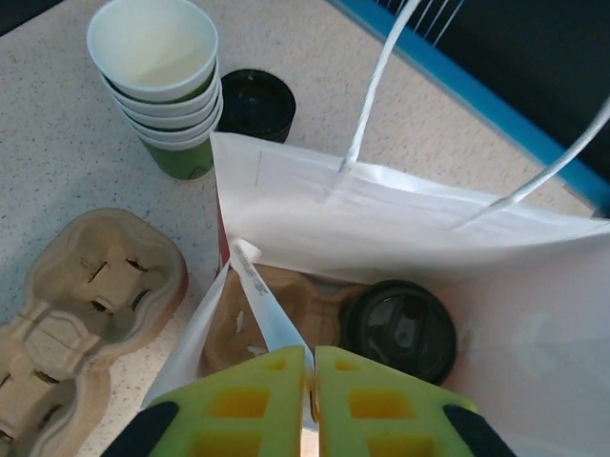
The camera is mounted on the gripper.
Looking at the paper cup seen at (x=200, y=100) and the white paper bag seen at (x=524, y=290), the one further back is the paper cup.
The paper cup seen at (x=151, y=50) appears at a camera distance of 26.3 centimetres.
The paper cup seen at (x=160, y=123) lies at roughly 28.8 centimetres from the camera.
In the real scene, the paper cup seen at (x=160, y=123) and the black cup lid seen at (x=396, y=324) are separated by 24.2 centimetres, point to point.
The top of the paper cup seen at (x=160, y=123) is 14.2 centimetres above the work surface.
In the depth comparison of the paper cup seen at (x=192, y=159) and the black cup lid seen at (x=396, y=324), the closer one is the black cup lid.
